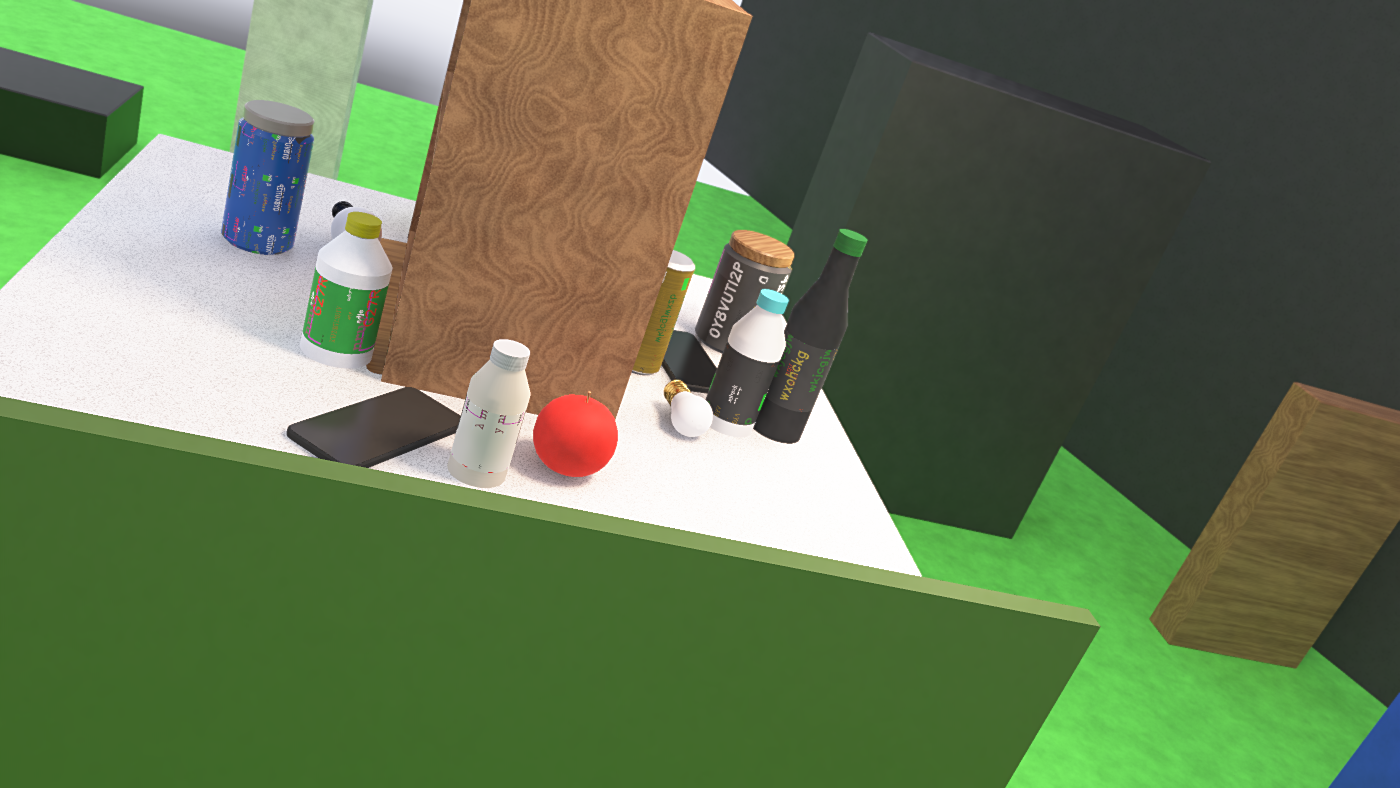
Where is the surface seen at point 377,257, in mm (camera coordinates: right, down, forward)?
(-289, -122, 1014)

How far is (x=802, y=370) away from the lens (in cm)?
117.2

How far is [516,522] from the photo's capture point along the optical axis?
69.9cm

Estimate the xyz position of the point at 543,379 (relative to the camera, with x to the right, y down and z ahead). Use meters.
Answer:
(-0.148, -0.014, 1.067)

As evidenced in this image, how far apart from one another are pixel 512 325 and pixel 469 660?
14.89 inches

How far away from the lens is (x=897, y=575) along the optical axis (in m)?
0.785

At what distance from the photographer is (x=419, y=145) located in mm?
4815

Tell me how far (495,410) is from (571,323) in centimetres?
16.5

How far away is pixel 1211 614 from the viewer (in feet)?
9.887

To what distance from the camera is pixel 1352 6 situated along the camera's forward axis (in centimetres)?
334.1

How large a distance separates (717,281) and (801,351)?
9.05 inches

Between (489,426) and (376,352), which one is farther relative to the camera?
(376,352)

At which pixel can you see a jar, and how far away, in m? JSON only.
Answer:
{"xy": [741, 283], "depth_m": 1.336}

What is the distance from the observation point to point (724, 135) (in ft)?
20.269

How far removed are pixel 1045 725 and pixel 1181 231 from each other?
197.9 cm

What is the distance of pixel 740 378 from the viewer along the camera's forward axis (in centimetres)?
115.4

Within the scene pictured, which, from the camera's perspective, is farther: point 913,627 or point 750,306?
point 750,306

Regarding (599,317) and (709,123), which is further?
(599,317)
